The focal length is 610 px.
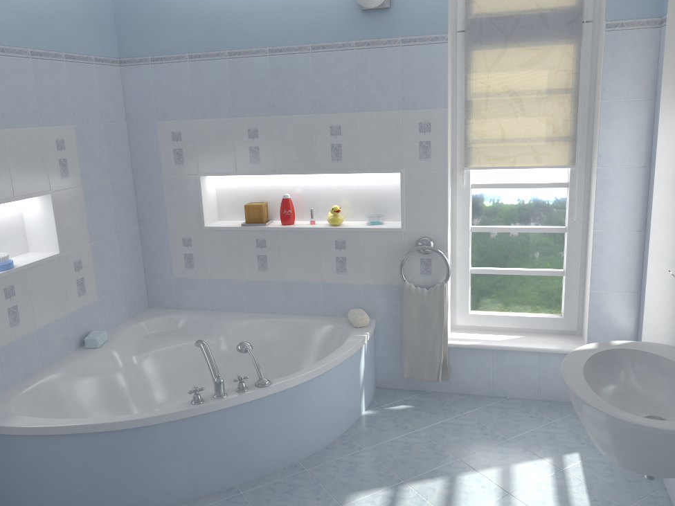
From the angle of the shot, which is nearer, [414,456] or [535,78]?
[414,456]

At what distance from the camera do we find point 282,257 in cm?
377

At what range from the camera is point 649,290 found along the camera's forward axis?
10.4 feet

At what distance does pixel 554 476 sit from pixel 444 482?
51cm

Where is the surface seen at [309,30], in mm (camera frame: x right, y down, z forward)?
(-154, -1236, 3411)

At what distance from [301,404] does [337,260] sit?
993 millimetres

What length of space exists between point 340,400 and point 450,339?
807 millimetres

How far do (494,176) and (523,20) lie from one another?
839mm

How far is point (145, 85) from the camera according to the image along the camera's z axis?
12.3 ft

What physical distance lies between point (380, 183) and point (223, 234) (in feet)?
3.37

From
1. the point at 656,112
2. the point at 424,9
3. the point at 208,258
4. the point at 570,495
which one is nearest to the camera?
the point at 570,495

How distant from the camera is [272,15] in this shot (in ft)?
11.3

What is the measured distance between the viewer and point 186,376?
366 cm

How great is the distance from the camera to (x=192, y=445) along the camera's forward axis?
2.72 meters

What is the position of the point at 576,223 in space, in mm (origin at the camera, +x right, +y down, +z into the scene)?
(1342, -167, 3464)

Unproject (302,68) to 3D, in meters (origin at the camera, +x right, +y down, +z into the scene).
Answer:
(-0.20, -1.04, 3.47)

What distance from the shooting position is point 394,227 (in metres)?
3.56

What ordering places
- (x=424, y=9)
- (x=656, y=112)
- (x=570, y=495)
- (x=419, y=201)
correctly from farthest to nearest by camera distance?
(x=419, y=201)
(x=424, y=9)
(x=656, y=112)
(x=570, y=495)

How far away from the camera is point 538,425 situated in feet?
10.8

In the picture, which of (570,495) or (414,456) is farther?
(414,456)

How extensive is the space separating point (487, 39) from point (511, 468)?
87.4 inches

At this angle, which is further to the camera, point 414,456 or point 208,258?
point 208,258

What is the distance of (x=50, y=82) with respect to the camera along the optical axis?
3.18 meters
